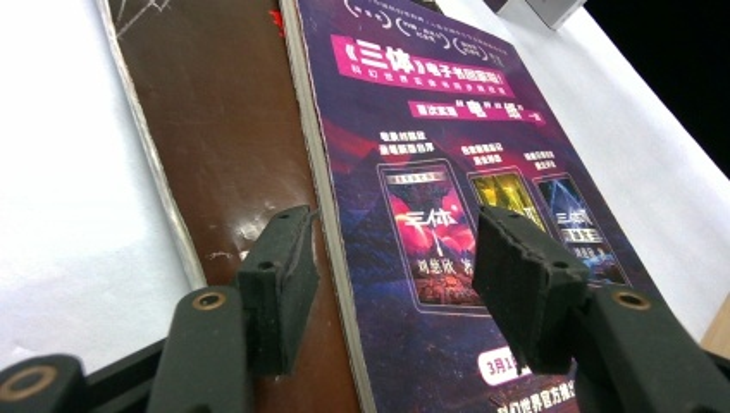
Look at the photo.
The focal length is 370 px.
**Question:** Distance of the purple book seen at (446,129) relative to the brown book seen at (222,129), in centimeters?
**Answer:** 10.1 cm

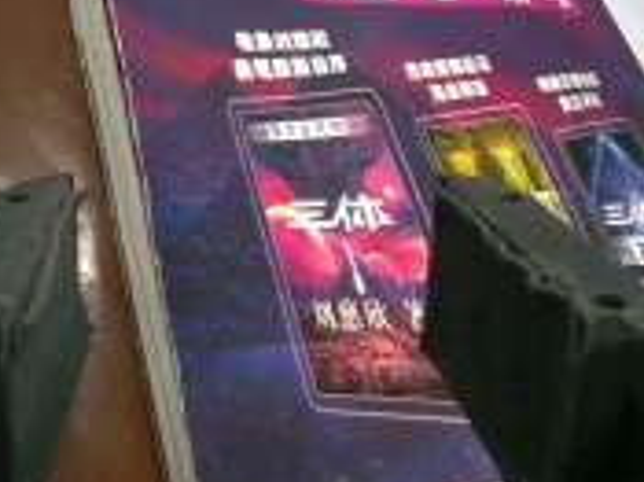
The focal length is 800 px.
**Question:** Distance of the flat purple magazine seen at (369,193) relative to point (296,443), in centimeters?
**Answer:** 5.4 cm

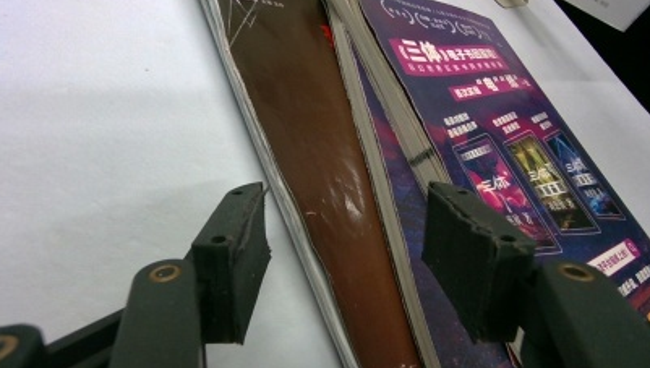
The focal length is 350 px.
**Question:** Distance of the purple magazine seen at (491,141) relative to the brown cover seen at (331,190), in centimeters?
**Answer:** 10.6 cm

